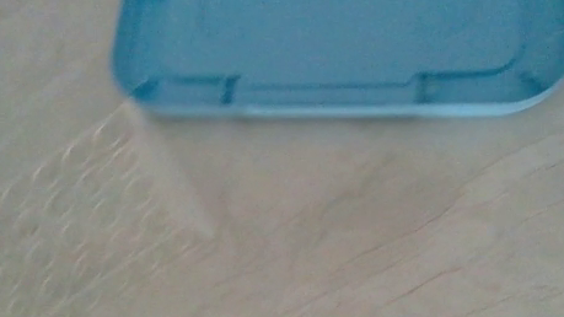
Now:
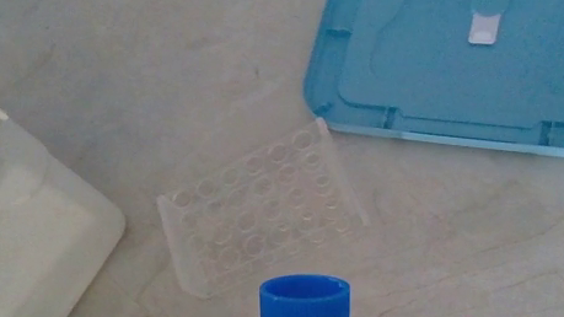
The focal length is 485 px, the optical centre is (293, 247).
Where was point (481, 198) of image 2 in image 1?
[355, 182]
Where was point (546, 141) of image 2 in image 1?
[425, 99]
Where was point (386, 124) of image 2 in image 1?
[225, 100]
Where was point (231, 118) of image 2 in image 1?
[30, 115]
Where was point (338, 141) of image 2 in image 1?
[167, 130]
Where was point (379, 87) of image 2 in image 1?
[212, 53]
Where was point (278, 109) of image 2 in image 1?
[89, 96]
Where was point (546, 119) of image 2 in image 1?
[422, 71]
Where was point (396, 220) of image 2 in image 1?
[251, 225]
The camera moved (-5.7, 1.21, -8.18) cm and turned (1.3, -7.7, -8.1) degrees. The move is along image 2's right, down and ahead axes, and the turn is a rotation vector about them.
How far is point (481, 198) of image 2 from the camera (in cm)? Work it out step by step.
In image 1: (355, 182)
Lens distortion: small
Corrected for the turn = (355, 182) rotated by (-1.3, 7.7, 8.1) degrees = (430, 206)
Shift in x = 430 - 481 = -51 px
Pixels from centre = 430 - 293 = 137 px
Depth = (focal length * move right - pixels from centre * move ahead) / shift = (485 * (-5.7) - 137 * (-8.18)) / (-51) = (-2764.5 - (-1120.66)) / (-51) = -1643.84 / (-51) = 32.2 cm
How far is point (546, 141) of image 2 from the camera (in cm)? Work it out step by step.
In image 1: (425, 99)
Lens distortion: small
Corrected for the turn = (425, 99) rotated by (-1.3, 7.7, 8.1) degrees = (517, 129)
Shift in x = 517 - 546 = -29 px
Pixels from centre = 517 - 293 = 224 px
Depth = (focal length * move right - pixels from centre * move ahead) / shift = (485 * (-5.7) - 224 * (-8.18)) / (-29) = (-2764.5 - (-1832.32)) / (-29) = -932.18 / (-29) = 32.1 cm
